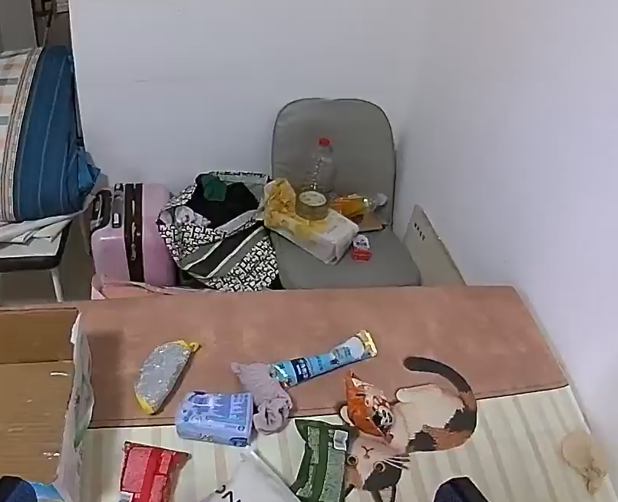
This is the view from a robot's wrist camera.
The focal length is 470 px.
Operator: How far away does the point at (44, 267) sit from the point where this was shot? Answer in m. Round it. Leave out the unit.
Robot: 1.23
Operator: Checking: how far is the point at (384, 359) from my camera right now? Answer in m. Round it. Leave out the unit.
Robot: 0.72
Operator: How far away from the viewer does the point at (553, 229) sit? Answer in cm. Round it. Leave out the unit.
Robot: 83
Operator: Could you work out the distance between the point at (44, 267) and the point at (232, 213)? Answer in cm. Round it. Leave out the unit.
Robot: 58
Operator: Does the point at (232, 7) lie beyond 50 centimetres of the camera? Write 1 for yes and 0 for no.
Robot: 1
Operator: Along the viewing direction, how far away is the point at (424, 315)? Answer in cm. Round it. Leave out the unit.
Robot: 82
